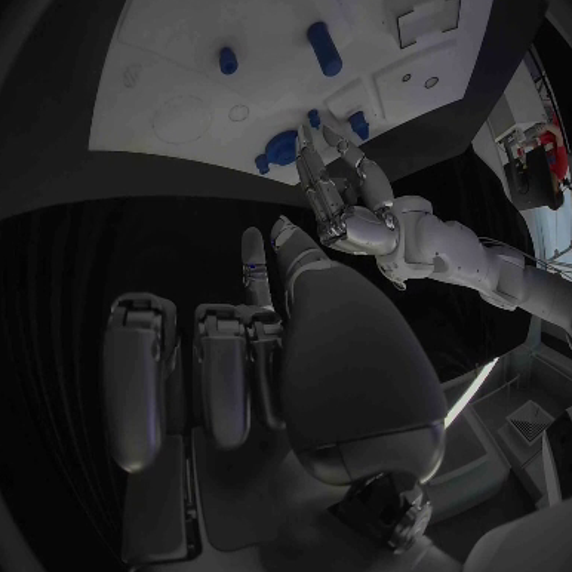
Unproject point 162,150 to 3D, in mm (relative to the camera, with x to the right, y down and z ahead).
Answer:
(-146, -126, 188)

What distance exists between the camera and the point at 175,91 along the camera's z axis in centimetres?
12.7

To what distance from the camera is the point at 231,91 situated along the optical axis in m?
0.147

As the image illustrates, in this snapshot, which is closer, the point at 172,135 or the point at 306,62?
the point at 306,62

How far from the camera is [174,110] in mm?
146

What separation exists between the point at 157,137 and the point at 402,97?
1.041ft

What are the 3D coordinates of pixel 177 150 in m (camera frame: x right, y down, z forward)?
(-0.132, -0.130, 0.200)

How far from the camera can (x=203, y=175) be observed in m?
0.280

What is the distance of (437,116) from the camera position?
0.886ft

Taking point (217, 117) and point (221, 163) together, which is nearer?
point (217, 117)

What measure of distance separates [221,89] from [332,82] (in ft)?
0.398

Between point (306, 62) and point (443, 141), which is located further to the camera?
point (443, 141)

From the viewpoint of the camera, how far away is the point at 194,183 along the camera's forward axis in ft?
0.948

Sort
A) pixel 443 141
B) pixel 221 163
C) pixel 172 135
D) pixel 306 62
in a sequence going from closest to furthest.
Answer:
1. pixel 306 62
2. pixel 172 135
3. pixel 221 163
4. pixel 443 141

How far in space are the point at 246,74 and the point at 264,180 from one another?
24.6 cm

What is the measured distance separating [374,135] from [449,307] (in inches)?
43.44

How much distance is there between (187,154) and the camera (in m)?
0.218

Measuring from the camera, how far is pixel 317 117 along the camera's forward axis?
0.221 meters

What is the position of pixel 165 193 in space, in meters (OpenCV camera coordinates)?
(-0.194, -0.118, 0.274)

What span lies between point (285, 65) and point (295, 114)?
0.287 ft

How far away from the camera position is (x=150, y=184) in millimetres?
235

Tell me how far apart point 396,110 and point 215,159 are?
0.283 metres

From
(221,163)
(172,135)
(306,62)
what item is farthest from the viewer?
(221,163)
